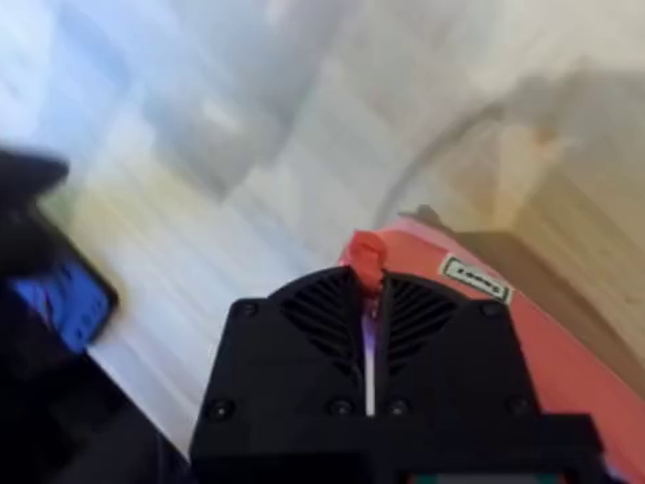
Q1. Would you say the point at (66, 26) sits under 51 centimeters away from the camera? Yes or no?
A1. yes

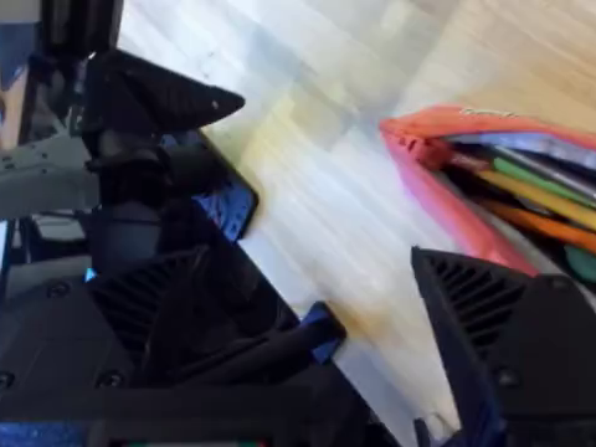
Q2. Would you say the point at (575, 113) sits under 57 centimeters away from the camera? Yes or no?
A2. yes

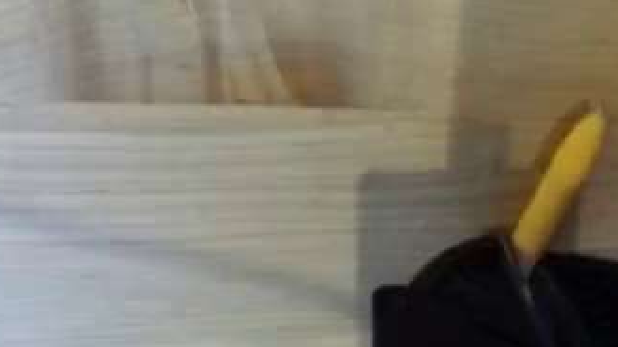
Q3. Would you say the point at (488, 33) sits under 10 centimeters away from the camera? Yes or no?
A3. no

